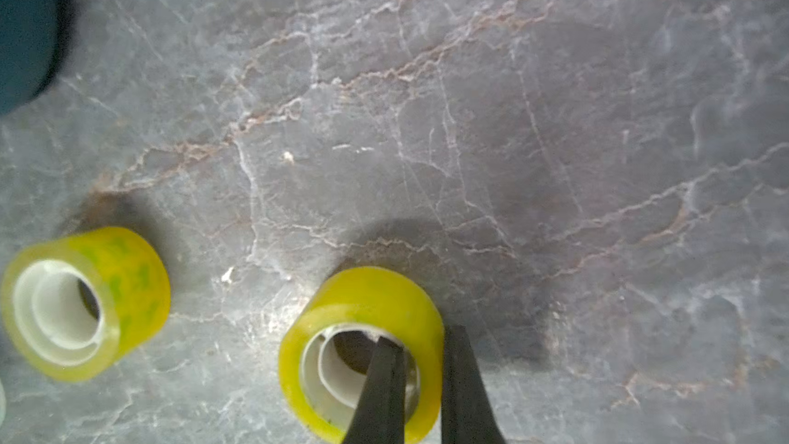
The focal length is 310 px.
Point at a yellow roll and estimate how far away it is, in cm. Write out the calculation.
Pixel: (109, 314)
Endpoints: (70, 236), (103, 370)
Apparent size = sqrt((103 - 70)**2 + (370 - 236)**2) = 138 px
True size ~ 4.2 cm
Distance = focal length * true size / apparent size = 310 * 4.2 / 138 = 9.4 cm
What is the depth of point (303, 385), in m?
0.09
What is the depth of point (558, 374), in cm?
10.0
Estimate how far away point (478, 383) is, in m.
0.07
